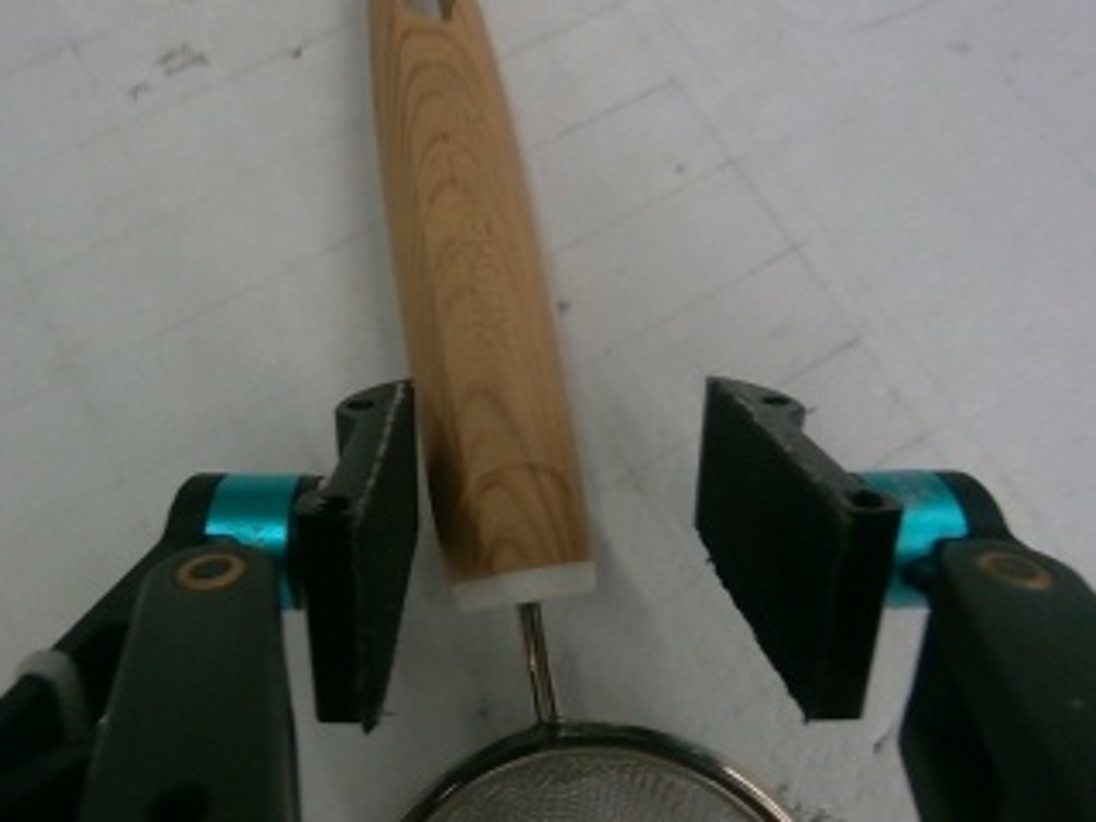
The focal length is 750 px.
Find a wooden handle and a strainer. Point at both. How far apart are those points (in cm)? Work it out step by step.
Wooden handle: pixel (501, 450), depth ≈ 10.0 cm
Strainer: pixel (570, 772), depth ≈ 10.0 cm
Offset in the image plane ≈ 4.4 cm
Depth offset = 10.0 − 10.0 = 0.0 cm
Distance = √(offset in the image plane² + depth offset²) = √(4.4² + 0.0²) = 4.4 cm
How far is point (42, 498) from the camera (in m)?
0.116
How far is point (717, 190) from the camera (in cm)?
13.5
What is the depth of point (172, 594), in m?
0.062
